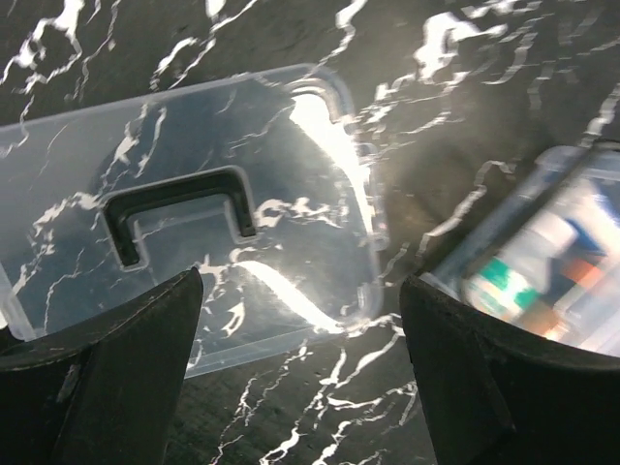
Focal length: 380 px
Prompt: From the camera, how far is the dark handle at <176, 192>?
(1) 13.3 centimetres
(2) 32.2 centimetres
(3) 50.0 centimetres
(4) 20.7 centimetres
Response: 4

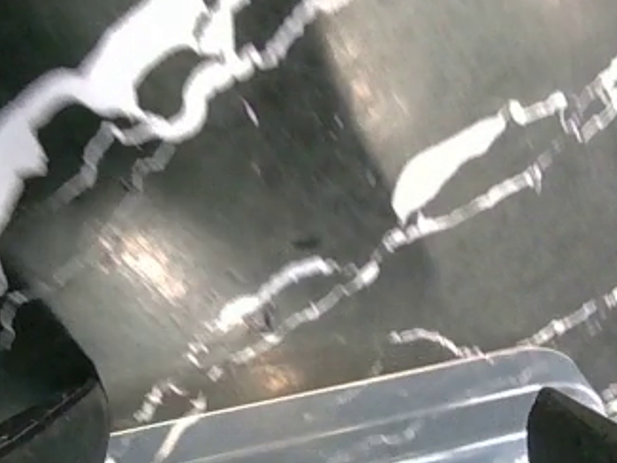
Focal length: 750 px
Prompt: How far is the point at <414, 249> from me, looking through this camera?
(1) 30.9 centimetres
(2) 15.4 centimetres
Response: 2

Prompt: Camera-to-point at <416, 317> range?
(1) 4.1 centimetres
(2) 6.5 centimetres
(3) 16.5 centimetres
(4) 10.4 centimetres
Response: 3

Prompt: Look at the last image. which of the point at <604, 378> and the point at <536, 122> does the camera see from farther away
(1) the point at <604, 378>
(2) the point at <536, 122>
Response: 1

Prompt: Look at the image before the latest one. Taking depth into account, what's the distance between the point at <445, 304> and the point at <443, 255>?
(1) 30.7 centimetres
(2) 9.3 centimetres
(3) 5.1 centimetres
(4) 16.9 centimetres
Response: 4

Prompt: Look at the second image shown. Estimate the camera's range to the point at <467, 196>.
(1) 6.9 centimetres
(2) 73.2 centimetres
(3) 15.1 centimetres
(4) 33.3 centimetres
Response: 3

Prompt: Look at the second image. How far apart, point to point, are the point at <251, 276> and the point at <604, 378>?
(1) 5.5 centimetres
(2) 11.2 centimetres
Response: 2

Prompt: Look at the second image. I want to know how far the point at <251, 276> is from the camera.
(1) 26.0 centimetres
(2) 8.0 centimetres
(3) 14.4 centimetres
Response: 3

